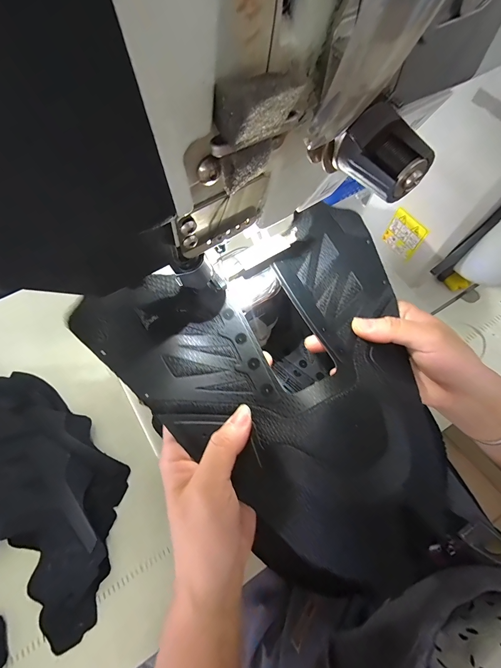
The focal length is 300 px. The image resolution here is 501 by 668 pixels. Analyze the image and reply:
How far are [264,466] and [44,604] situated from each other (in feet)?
0.961

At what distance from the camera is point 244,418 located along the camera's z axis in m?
0.199

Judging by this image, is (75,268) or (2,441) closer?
(75,268)

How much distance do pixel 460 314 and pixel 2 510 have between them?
0.602m

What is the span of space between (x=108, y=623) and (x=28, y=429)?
0.225 m

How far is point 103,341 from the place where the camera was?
20.5 cm

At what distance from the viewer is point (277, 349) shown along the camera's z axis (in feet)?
0.997

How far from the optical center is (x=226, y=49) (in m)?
0.365

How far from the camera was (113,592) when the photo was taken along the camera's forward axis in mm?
299

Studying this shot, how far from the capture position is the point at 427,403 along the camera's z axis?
24.1 centimetres

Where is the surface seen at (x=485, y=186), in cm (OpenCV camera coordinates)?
(22.1, -13.8, 28.4)

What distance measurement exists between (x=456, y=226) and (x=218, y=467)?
34.2 cm

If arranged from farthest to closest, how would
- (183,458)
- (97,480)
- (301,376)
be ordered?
1. (97,480)
2. (301,376)
3. (183,458)

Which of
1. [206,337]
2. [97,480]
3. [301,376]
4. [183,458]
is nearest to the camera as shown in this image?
[183,458]

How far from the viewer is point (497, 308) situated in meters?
0.419

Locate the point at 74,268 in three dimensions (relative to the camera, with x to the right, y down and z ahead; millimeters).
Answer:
(-118, -44, 203)

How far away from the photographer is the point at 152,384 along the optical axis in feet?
0.652

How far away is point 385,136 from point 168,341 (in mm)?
169

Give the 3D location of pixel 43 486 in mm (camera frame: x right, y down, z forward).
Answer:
(-231, 170, 337)

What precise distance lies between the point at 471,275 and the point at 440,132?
7.20 inches

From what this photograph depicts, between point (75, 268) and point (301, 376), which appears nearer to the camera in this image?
point (75, 268)

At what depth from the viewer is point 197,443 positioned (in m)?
0.197

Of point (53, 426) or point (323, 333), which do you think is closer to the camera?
point (323, 333)
